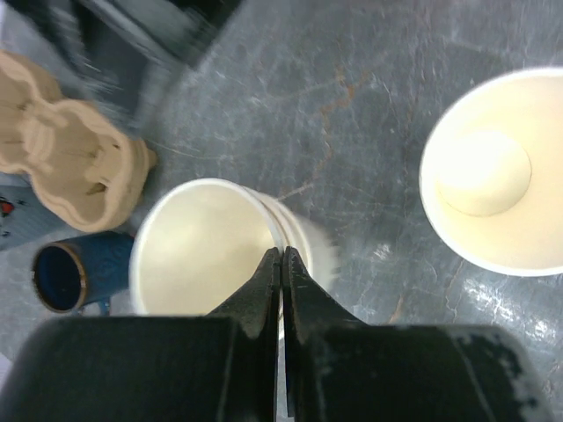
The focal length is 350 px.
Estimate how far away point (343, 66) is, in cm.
27.3
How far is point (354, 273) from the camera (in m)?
0.288
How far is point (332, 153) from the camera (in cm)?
28.4
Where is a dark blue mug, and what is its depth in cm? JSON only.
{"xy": [63, 274], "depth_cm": 32.1}
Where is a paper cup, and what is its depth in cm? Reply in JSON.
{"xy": [491, 167], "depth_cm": 24.3}
